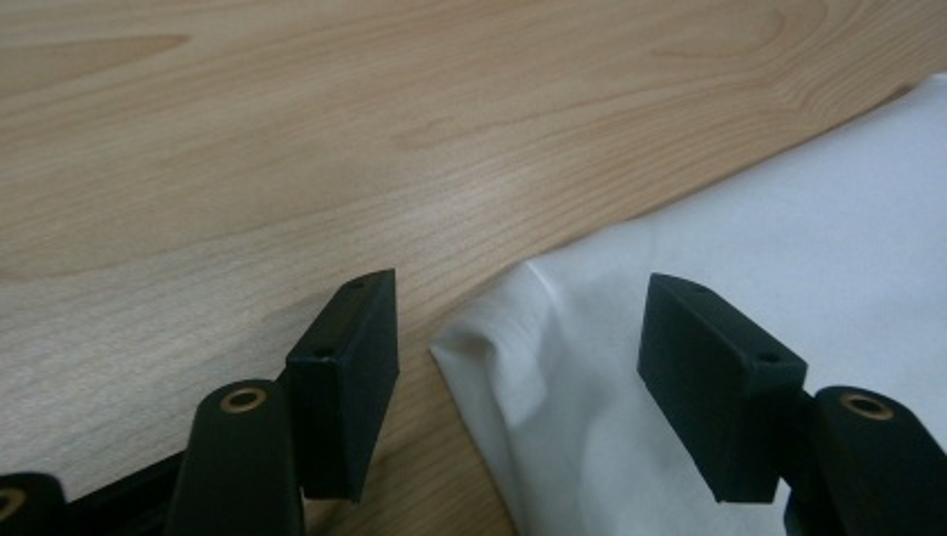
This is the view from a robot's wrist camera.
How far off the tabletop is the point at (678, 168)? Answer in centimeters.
Its height is 0.0cm.
